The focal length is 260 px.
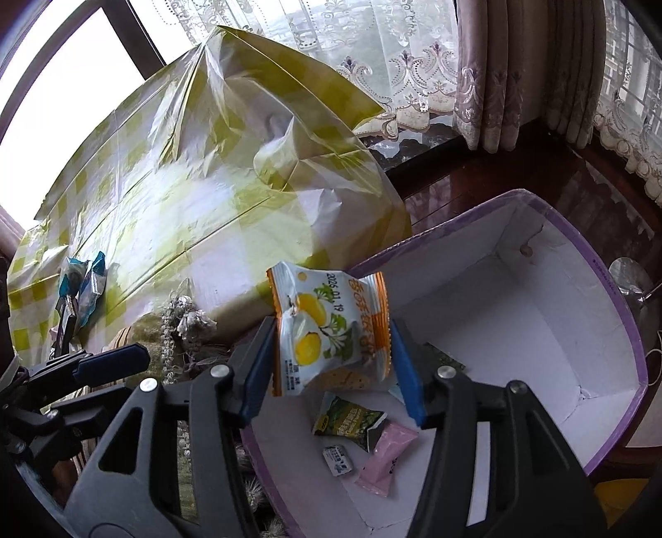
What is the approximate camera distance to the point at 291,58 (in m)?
0.284

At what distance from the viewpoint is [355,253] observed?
0.637ft

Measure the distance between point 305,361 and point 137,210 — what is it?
37.5 cm

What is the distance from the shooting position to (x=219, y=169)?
9.97 inches

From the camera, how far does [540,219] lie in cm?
18.0

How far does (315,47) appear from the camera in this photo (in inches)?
20.45

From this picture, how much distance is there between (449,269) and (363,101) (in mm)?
348

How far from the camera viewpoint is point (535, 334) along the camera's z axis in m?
0.213

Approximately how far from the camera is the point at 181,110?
274 millimetres

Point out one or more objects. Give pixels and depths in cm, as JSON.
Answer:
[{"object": "small white candy", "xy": [337, 455], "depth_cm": 19.9}, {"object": "green packet", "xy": [352, 418], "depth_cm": 21.7}, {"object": "pink packet", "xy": [387, 459], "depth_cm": 18.6}, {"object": "dark wooden floor", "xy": [475, 182], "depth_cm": 92.3}]

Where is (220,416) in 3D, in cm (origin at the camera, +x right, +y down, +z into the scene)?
(-3.2, 4.4, 5.6)

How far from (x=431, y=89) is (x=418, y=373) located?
1.104 metres

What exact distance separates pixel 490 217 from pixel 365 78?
78.7cm

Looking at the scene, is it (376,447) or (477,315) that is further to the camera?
(477,315)

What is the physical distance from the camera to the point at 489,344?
8.93 inches

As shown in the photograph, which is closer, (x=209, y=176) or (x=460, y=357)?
(x=460, y=357)

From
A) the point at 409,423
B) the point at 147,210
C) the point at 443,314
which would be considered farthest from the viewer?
the point at 147,210

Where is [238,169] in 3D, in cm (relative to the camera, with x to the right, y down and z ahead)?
(-10.0, -9.2, 24.0)
